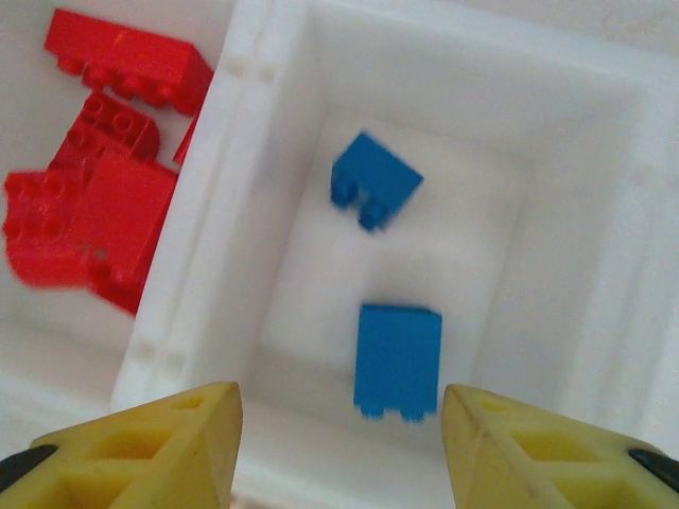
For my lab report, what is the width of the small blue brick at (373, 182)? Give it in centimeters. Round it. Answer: 3
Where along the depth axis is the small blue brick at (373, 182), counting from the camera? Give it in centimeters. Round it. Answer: 16
